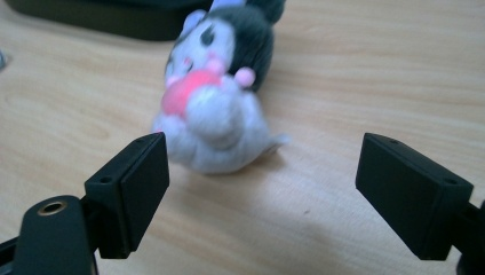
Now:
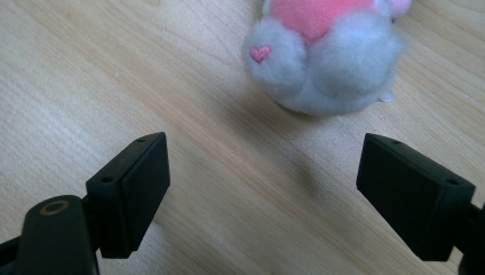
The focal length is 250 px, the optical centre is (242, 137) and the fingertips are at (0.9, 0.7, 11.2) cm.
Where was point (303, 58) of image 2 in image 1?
[185, 129]
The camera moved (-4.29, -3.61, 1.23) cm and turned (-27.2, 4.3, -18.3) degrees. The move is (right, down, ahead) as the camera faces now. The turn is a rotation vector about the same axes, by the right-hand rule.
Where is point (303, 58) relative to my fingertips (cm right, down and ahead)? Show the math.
Match in image 1: (185, 129)
Lens distortion: small
Corrected for the turn = (185, 129) rotated by (27.2, -4.3, 18.3) degrees = (182, -27)
Disparity in x = 182 - 303 = -121 px
Pixels from centre = 182 - 242 = -60 px
Depth = (focal length * move right - pixels from centre * move ahead) / disparity = (250 * (-4.29) - (-60) * 1.23) / (-121) = (-1072.5 - (-73.8)) / (-121) = -998.7 / (-121) = 8.3 cm
Right of the camera = (x - centre x) * depth / focal length = (303 - 242) * 8.3 / 250 = 2.0 cm
Down from the camera = (y - centre y) * depth / focal length = (58 - 137) * 8.3 / 250 = -2.6 cm
Offset = (right, down, depth) - fingertips = (2.0, -2.6, 8.3) - (0.9, 0.7, 11.2) = (1.1, -3.3, -2.9) cm
If I closed now, would that point be between the fingertips? no
